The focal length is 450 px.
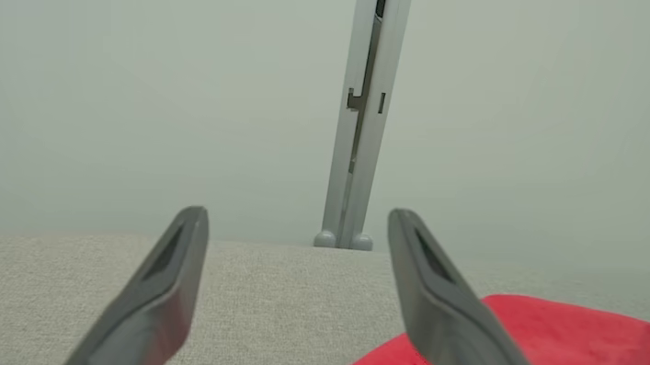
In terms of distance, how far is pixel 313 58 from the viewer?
2.378 feet

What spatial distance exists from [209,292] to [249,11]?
0.472 m

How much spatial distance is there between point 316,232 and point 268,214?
97 millimetres

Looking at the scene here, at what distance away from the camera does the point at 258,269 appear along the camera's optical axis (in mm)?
431

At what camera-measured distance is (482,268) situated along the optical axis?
52.6 cm

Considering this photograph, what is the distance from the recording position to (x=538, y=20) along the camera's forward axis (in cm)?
75.5

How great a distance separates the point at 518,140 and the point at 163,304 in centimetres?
84.1

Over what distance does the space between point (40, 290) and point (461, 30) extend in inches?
26.96

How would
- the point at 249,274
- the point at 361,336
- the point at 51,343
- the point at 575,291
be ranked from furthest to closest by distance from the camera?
the point at 575,291, the point at 249,274, the point at 361,336, the point at 51,343

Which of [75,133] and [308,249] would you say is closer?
[308,249]

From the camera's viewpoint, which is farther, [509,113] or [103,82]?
[509,113]

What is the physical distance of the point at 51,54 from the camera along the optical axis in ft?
2.163

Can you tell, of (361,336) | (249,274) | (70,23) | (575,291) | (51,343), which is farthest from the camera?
(70,23)

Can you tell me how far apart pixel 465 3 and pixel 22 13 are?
679mm

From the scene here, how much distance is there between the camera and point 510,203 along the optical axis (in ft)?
2.856

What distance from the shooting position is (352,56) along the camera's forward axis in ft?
2.406

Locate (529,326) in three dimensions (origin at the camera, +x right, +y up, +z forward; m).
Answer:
(0.126, -0.089, 0.285)

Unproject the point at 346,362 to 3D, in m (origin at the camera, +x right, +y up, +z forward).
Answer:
(0.016, -0.131, 0.324)

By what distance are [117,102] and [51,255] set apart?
0.363 meters

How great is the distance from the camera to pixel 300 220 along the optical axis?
0.823m

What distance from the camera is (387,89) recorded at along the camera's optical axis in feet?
2.482

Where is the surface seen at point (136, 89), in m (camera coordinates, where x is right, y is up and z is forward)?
(-0.302, 0.151, 0.698)

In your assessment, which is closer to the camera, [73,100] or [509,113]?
[73,100]
